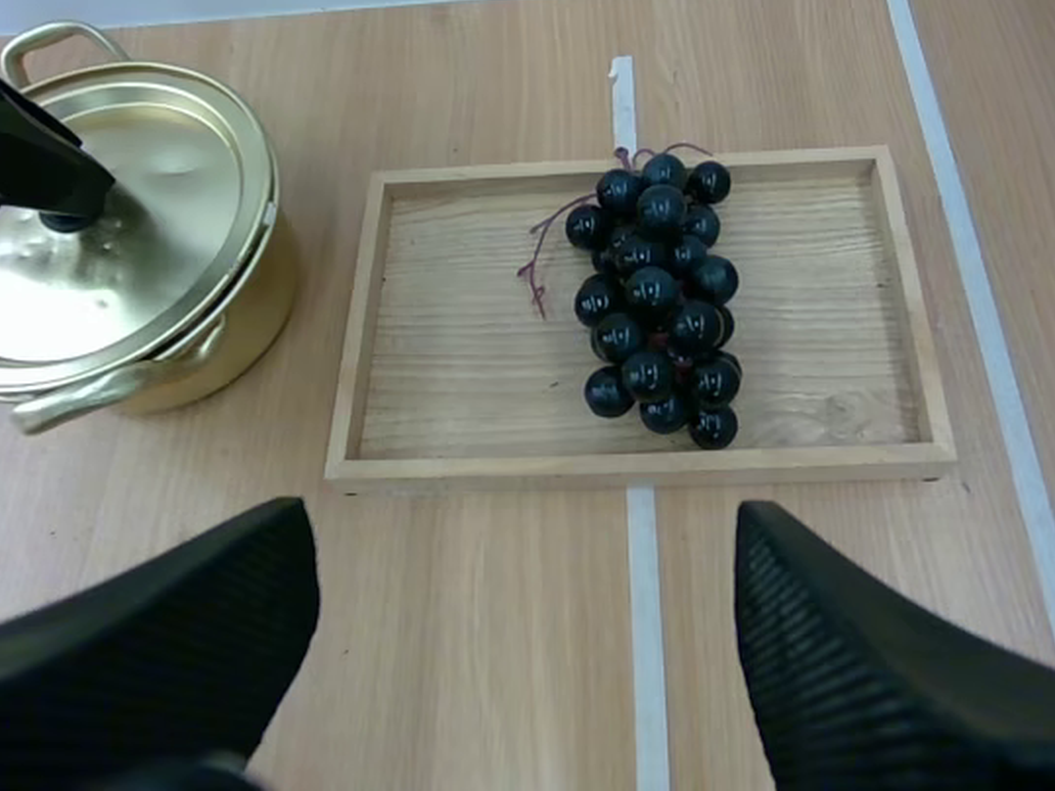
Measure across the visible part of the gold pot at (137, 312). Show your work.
Physical size ≈ 16.8 cm
Edges: (137, 61), (137, 412)
Size in pixels = 412 − 61 = 351 px
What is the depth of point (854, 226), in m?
0.371
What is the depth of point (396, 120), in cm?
43.4
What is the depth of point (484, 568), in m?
0.322
